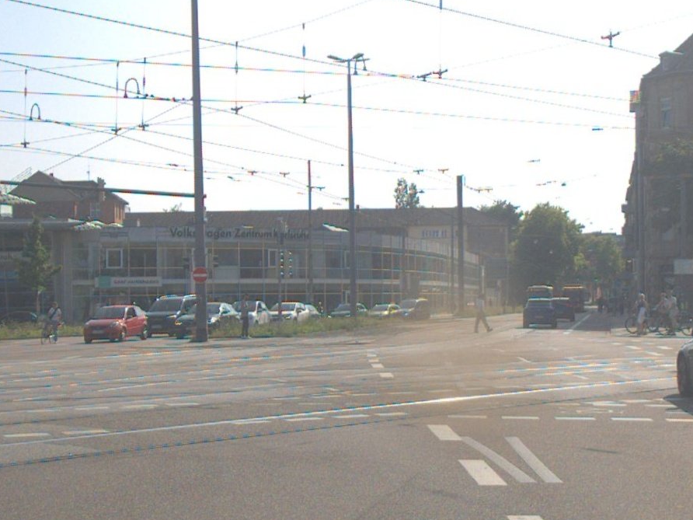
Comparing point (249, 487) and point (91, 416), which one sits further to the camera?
point (91, 416)

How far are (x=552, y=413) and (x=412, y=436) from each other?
3.25 meters

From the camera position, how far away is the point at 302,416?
16.2 m

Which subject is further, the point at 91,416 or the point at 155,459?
the point at 91,416

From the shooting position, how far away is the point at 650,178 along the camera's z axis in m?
76.3

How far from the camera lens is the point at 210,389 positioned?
853 inches

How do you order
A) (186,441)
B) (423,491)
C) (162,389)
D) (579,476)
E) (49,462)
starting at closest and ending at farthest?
(423,491), (579,476), (49,462), (186,441), (162,389)

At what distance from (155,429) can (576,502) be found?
255 inches

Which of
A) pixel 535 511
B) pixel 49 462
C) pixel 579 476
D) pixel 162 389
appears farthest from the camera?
pixel 162 389

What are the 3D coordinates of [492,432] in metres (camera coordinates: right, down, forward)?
(1.66, 1.87, 14.25)

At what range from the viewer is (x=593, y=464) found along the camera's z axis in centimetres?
1193

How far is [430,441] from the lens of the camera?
44.5ft

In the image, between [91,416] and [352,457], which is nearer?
[352,457]

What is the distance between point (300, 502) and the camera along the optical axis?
969 centimetres

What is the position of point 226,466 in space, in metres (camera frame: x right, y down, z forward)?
(-1.11, 1.82, 11.50)

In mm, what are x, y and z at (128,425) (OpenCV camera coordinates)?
(-2665, 1929, 15248)

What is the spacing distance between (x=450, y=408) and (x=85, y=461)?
656 centimetres

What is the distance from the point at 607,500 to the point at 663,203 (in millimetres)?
66116

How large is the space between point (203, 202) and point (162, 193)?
1.65 metres

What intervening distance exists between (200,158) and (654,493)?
38763mm

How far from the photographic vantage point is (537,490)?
413 inches

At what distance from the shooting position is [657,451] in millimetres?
12714

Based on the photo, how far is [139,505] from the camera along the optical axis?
30.8 ft
